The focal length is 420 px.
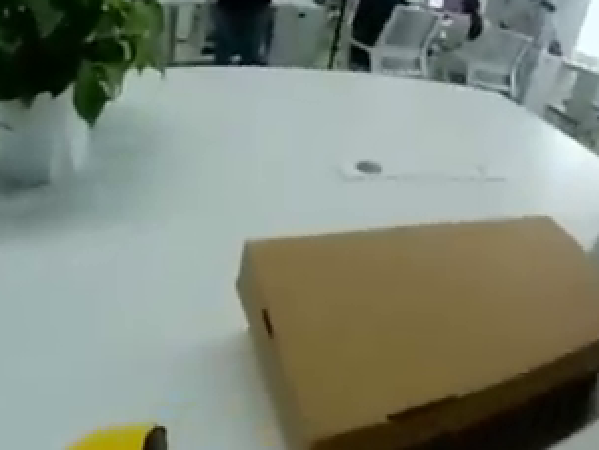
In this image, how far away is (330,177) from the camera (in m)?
0.584

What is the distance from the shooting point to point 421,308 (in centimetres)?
25.1

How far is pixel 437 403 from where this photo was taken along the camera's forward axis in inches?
7.72

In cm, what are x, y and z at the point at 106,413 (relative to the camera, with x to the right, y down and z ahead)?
(-15.1, 13.2, 26.4)

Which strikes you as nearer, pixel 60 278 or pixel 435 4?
pixel 60 278

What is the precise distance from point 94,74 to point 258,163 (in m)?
0.271

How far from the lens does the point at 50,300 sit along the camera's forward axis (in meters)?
0.346

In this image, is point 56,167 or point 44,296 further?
point 56,167

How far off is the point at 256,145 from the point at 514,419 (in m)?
0.520

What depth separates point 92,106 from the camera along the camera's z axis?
0.415 metres

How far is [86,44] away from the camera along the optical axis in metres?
0.432

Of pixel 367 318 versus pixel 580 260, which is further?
pixel 580 260

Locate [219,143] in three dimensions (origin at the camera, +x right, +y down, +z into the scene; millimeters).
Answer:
(-129, -125, 642)

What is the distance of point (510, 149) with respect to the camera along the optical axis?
0.786 metres

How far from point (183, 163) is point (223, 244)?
0.647ft

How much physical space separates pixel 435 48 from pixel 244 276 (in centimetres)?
340.6

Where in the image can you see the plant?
(48, 34)

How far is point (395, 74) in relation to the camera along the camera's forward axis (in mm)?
2681
